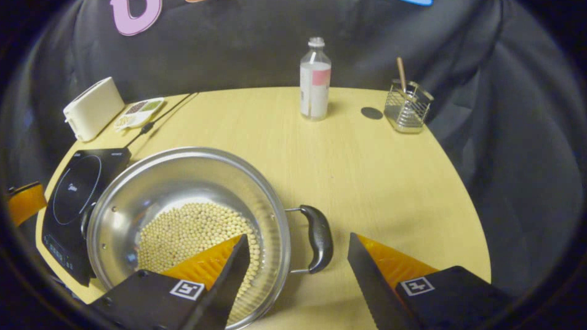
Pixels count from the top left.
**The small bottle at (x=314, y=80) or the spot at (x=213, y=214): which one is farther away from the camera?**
the small bottle at (x=314, y=80)

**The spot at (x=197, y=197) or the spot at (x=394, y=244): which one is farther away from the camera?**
the spot at (x=197, y=197)

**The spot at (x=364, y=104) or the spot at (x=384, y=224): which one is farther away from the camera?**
the spot at (x=364, y=104)

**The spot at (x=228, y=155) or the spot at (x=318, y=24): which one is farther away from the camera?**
the spot at (x=318, y=24)

